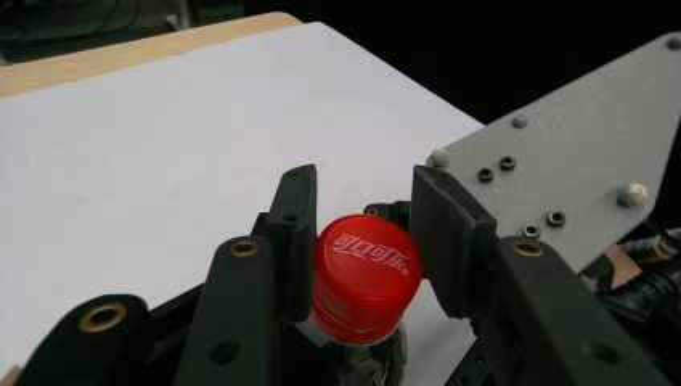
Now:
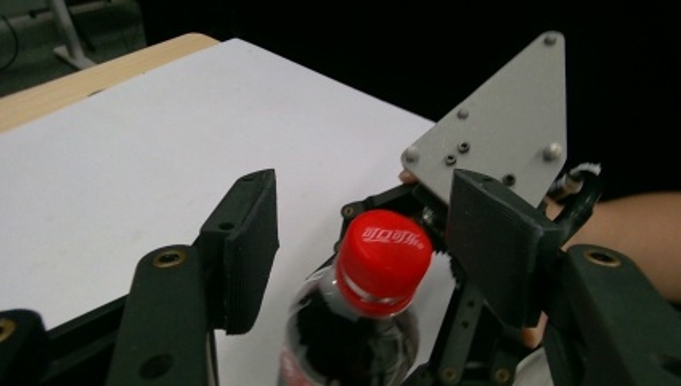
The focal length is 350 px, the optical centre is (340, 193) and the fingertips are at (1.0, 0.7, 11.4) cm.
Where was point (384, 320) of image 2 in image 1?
[359, 351]
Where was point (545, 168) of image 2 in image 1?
[615, 214]
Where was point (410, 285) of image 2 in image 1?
[393, 313]
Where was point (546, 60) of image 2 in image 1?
[663, 69]
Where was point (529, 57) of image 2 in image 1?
[637, 61]
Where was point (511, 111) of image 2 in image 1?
[588, 126]
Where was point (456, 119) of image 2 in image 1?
[509, 127]
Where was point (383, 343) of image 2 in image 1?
[354, 376]
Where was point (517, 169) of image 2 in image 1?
[574, 208]
